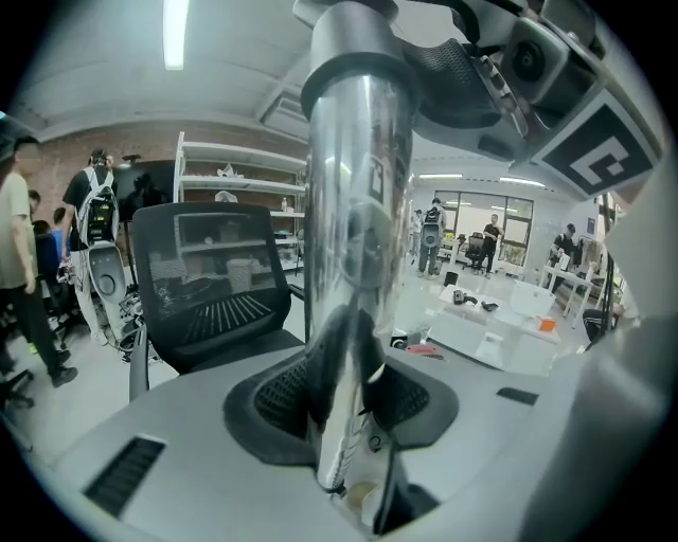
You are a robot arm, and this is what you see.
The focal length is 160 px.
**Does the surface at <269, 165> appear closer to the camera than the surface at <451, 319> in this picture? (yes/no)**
no

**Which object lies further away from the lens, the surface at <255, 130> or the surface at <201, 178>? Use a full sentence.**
Of the surface at <255, 130> and the surface at <201, 178>, the more distant from the viewpoint is the surface at <255, 130>.

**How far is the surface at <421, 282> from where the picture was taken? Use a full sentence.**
Looking through the camera, the surface at <421, 282> is about 3.10 m away.

